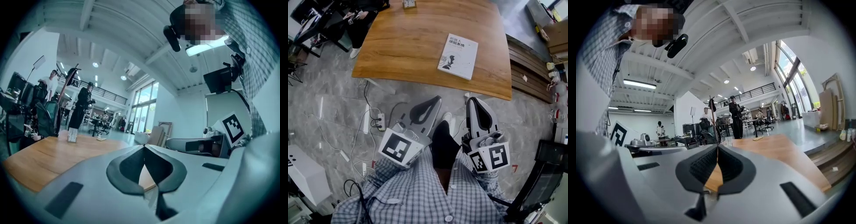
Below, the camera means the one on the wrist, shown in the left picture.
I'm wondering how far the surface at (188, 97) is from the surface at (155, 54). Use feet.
approx. 6.8 ft

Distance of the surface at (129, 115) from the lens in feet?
approx. 18.2 ft

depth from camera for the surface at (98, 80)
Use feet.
approx. 15.7 ft

